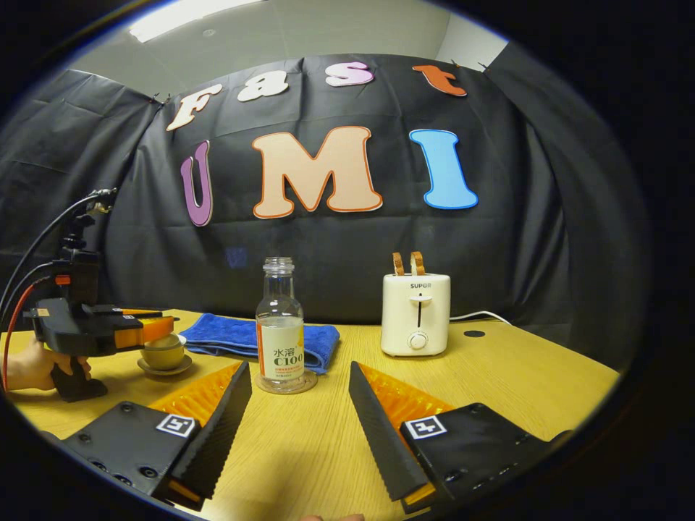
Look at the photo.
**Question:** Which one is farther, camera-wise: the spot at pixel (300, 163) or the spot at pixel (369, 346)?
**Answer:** spot at pixel (300, 163)

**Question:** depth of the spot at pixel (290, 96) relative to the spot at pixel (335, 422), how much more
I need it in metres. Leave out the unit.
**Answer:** 0.451

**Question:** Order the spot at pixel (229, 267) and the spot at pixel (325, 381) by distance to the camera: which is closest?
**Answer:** spot at pixel (325, 381)

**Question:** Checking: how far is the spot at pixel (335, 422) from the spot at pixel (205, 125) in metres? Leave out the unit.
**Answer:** 1.124

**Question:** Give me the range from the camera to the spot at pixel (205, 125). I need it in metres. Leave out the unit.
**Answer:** 0.666

